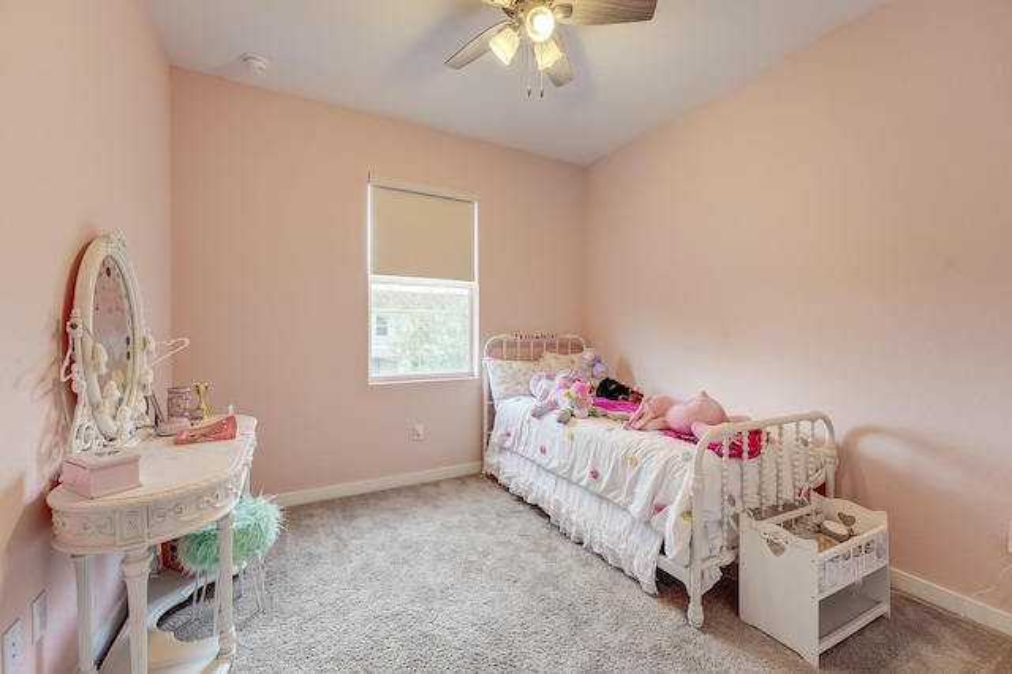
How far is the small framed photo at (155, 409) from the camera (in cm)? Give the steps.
Endpoints: (150, 393), (160, 425)
Physical size ~ 15.1 cm
Size in the image = sqrt((160 - 150)**2 + (425 - 393)**2) = 34 px
Focal length ~ 420 px
Distance = focal length * physical size / size in the image = 420 * 15.1 / 34 = 186.5 cm
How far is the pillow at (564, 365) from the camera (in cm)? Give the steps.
Endpoints: (539, 362), (583, 364)
Physical size ~ 37.4 cm
Size in the image = sqrt((583 - 539)**2 + (364 - 362)**2) = 44 px
Distance = focal length * physical size / size in the image = 420 * 37.4 / 44 = 357.0 cm
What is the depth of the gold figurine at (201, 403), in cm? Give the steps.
Endpoints: (200, 382), (202, 420)
Physical size ~ 17.6 cm
Size in the image = sqrt((202 - 200)**2 + (420 - 382)**2) = 38 px
Distance = focal length * physical size / size in the image = 420 * 17.6 / 38 = 194.5 cm
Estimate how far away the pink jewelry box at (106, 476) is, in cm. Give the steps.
Endpoints: (60, 479), (139, 468)
Physical size ~ 21.5 cm
Size in the image = sqrt((139 - 60)**2 + (479 - 468)**2) = 80 px
Distance = focal length * physical size / size in the image = 420 * 21.5 / 80 = 112.9 cm
